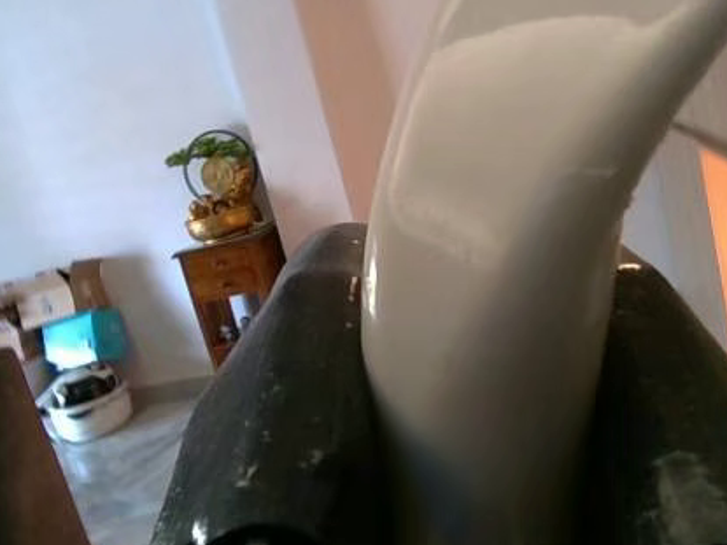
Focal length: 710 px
(1) How far away does the surface at <568, 456> sit from the point where this was shot?
Solution: 6.1 centimetres
(2) The surface at <508, 505> is how far from the camera?
Solution: 6.2 centimetres
(3) What depth would a depth sensor at the camera report for the surface at <409, 398>?
Solution: 6.1 centimetres
(4) How far off is the surface at <568, 456> from the surface at <433, 410>?
Solution: 1.2 centimetres
(5) Check: the surface at <508, 531> nearer than 4.1 centimetres to camera? Yes or no?
Solution: no
(6) How much distance separates the camera from the surface at <571, 421>?
Solution: 6.0 centimetres
(7) how far away is the surface at <423, 516> from the camera in this shot
Solution: 6.5 centimetres
(8) the depth at the surface at <433, 410>?
Solution: 6.0 centimetres
